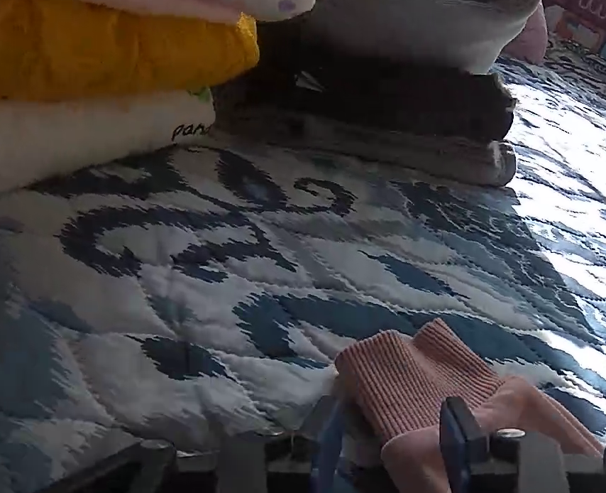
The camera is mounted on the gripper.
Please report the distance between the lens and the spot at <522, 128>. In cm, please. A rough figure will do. 59
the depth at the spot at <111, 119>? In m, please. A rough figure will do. 0.25
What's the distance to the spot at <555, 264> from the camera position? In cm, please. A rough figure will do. 32
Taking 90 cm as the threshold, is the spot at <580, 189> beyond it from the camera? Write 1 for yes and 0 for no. 0
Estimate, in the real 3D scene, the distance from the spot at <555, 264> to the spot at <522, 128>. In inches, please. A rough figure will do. 13
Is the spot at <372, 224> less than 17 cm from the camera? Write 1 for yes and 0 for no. 0
